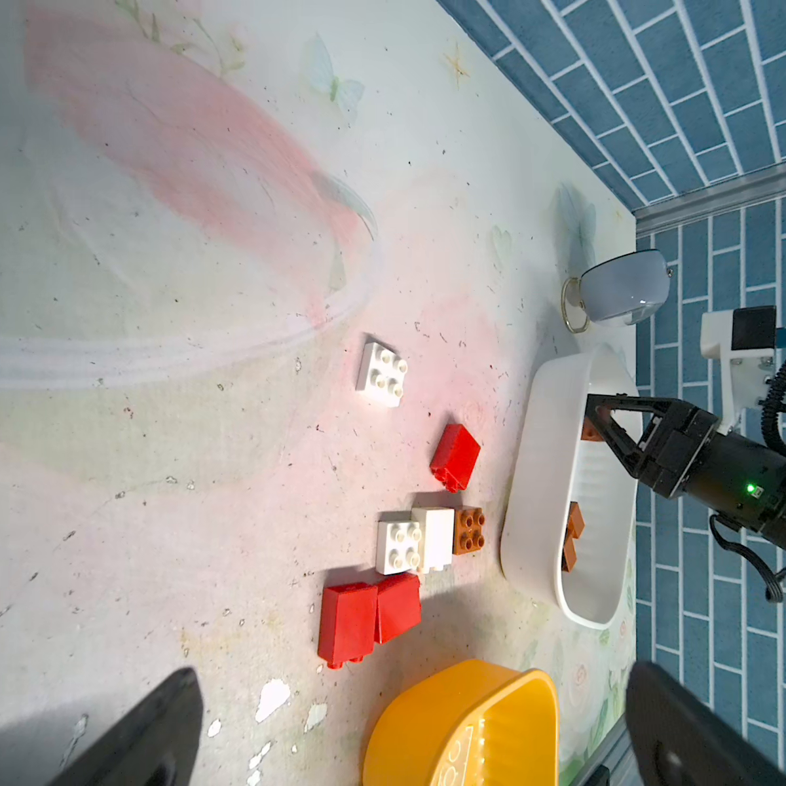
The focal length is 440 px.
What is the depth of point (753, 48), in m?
0.429
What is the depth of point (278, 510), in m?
0.249
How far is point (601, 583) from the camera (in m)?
0.471
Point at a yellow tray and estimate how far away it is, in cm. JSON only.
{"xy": [435, 735], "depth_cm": 26.2}
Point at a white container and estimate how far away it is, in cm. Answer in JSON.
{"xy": [566, 470], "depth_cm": 37.6}
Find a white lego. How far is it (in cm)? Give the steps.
Location: (383, 369)
Edge pixels: (377, 402), (388, 348)
Span in the image = √((388 - 377)² + (402 - 348)²) = 55 px
True span ≈ 3.6 cm
Depth = focal length × true span / span in the image = 440 × 3.6 / 55 = 28.8 cm
